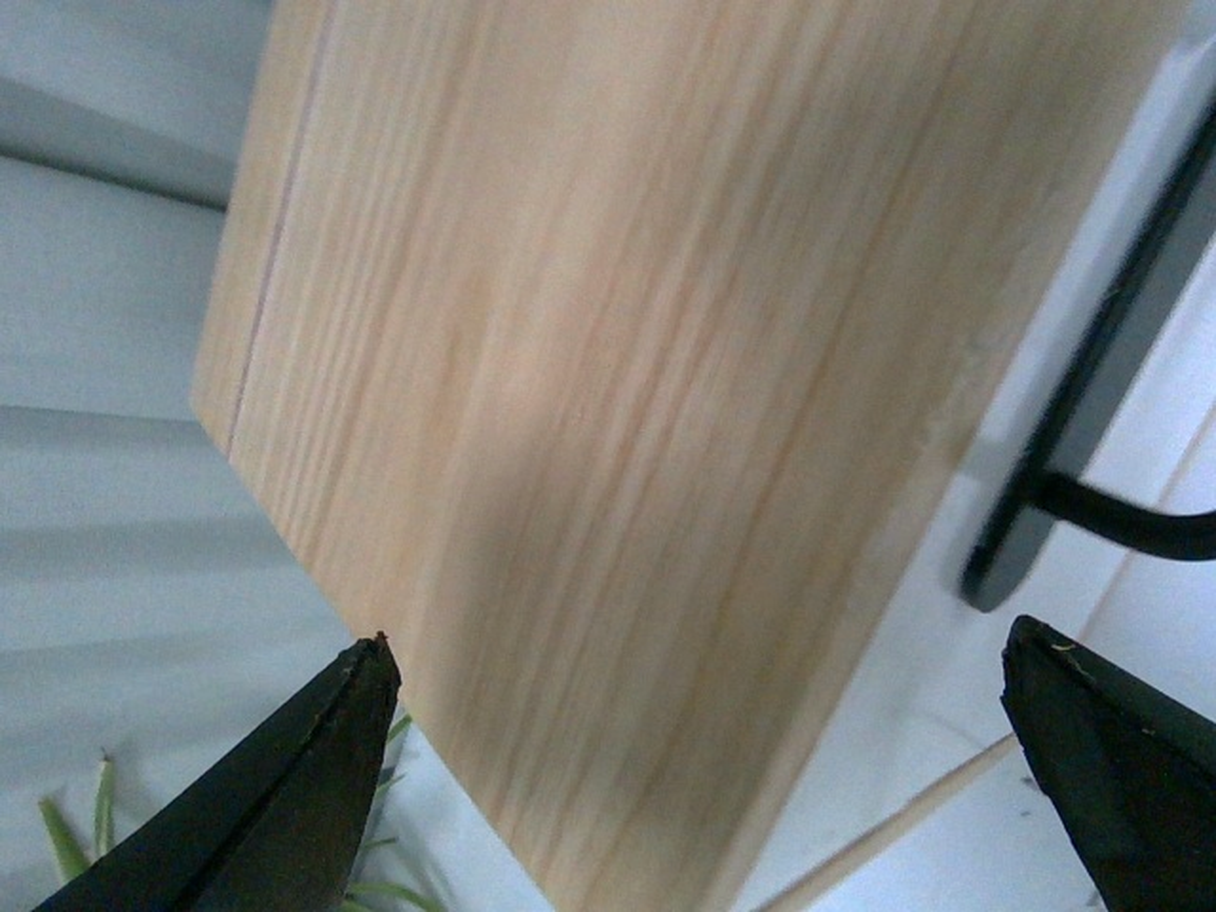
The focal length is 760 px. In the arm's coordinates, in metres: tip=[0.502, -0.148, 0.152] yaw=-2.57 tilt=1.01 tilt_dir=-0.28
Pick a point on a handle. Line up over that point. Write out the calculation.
Handle: at (1114, 361)
Spot straight below the gripper: (712, 624)
Gap right in the image ≈ 0.043 m
Gap up in the image ≈ 0.039 m
Image right, in the arm's axes = (cos(yaw), sin(yaw)) = (cos(-2.57), sin(-2.57)) = (-0.841, -0.541)
Image up, in the arm's axes = (-sin(yaw), cos(yaw)) = (0.541, -0.841)
Move = gap right · image right + gap up · image up = 0.043 · (-0.841, -0.541) + 0.039 · (0.541, -0.841) = (-0.015, -0.056) m
Target = tip + move = (0.502, -0.148) + (-0.015, -0.056) = (0.487, -0.204) m
Length of the move = √((-0.015)² + (-0.056)²) = 0.058 m
Lined up to begin with (within 0.02 m)? 0.058 ≥ 0.02, so no
